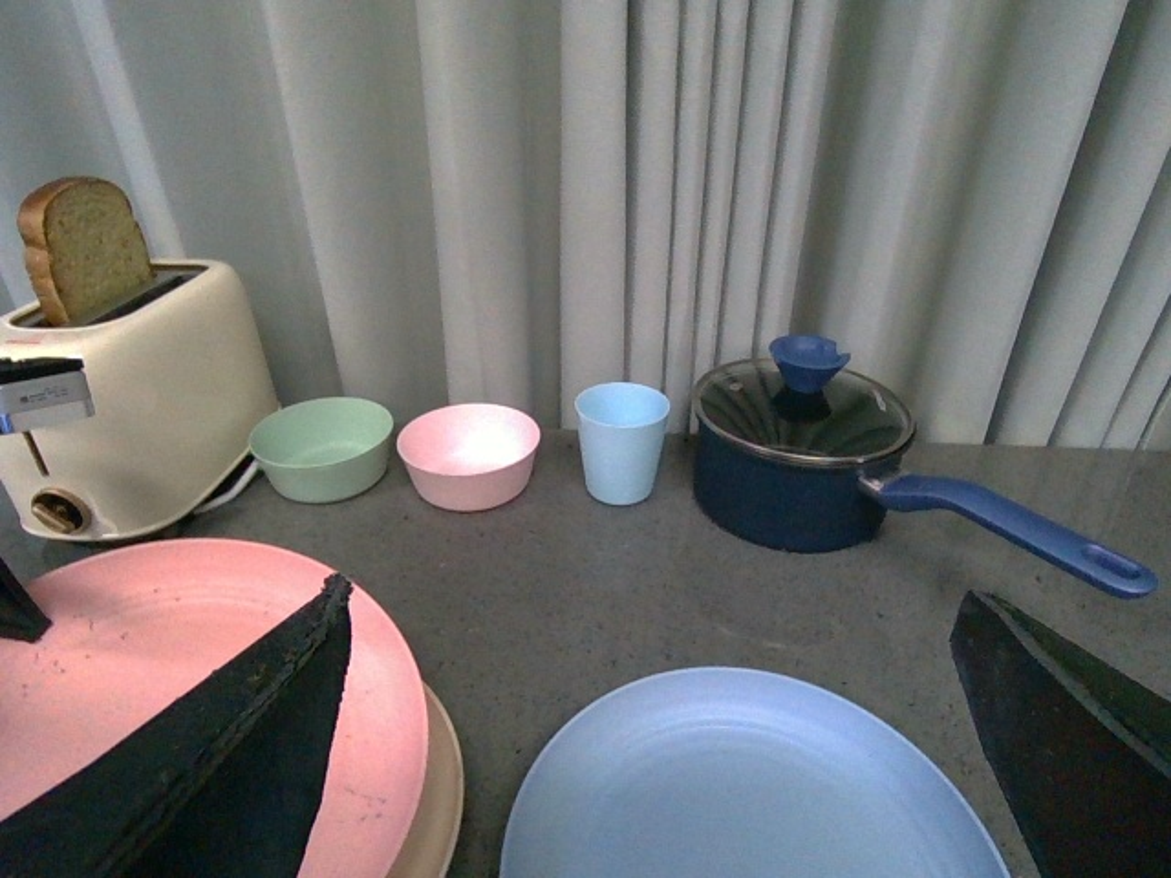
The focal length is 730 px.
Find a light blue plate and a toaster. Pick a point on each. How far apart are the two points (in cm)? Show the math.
Light blue plate: pixel (705, 772), depth ~ 38.0 cm
Toaster: pixel (132, 410), depth ~ 50.3 cm
Gap across the image ~ 42.6 cm
Depth gap = 50.3 - 38.0 = 12.3 cm
Straight-line distance = sqrt(gap across the image**2 + depth gap**2) = sqrt(42.6**2 + 12.3**2) = 44.3 cm
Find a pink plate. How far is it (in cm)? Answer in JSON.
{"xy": [149, 617], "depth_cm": 38.8}
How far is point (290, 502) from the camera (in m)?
0.598
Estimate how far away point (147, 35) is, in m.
0.553
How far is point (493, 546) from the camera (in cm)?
55.3
